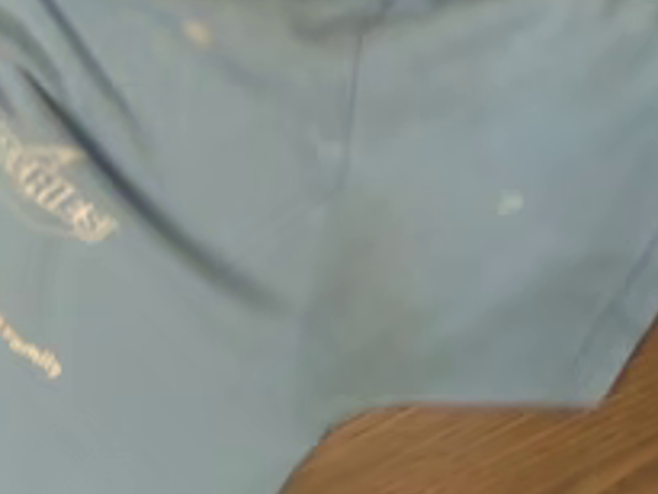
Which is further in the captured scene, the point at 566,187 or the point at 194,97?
the point at 194,97

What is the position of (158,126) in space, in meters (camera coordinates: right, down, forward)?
(-0.074, -0.052, 0.442)

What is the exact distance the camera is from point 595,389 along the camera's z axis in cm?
41.1

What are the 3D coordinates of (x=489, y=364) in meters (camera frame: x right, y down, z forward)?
(0.060, 0.044, 0.418)

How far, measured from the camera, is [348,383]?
43.0cm

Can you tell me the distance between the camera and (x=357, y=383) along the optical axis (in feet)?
1.408

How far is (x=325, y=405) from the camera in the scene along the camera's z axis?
0.432 metres

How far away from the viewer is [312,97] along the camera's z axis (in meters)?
0.428

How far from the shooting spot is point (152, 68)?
0.442 metres

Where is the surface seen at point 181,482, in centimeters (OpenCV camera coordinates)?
(-6.3, 9.9, 44.6)

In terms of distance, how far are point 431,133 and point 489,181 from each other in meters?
0.029

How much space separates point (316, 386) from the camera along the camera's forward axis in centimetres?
43.3

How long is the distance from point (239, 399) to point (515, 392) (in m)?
0.111

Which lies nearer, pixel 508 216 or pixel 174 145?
pixel 508 216

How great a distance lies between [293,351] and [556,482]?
0.366ft

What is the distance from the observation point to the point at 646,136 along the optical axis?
390 millimetres

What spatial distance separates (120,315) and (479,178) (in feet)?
0.534

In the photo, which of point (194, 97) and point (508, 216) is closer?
point (508, 216)

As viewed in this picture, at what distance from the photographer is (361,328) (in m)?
0.428

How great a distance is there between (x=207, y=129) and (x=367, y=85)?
7.1 cm

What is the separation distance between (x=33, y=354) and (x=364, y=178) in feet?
0.548
